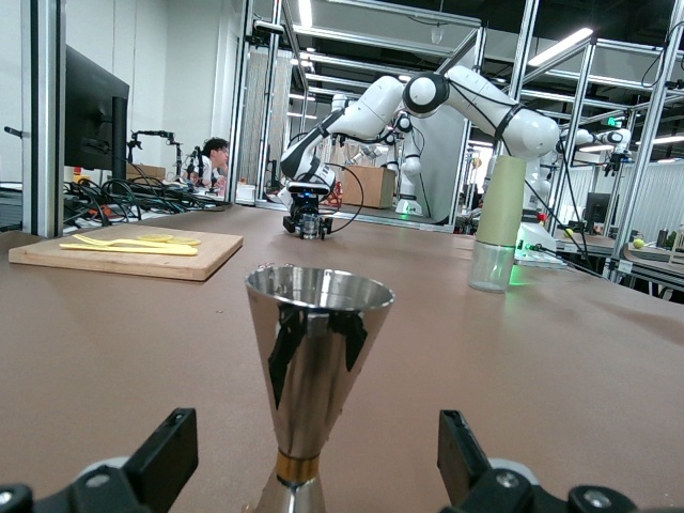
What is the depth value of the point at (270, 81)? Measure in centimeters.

229.0

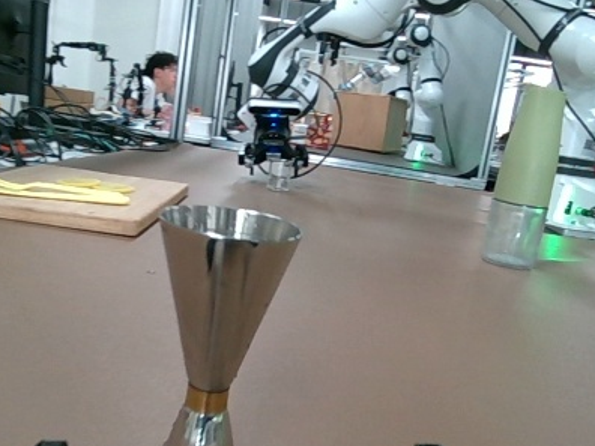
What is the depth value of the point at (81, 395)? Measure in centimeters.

28.5

